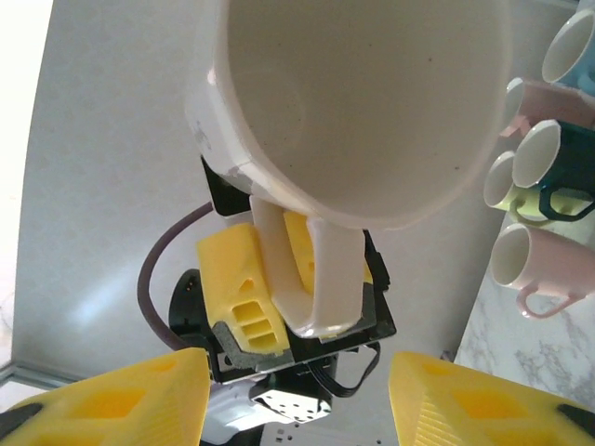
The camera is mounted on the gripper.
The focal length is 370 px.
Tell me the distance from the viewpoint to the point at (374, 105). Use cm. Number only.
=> 13.6
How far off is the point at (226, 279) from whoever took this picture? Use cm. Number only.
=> 12.7
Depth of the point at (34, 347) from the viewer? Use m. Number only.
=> 0.831
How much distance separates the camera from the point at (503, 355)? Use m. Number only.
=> 0.575
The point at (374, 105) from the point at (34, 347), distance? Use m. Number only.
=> 0.993
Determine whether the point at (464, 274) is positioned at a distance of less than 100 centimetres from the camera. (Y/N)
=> Y
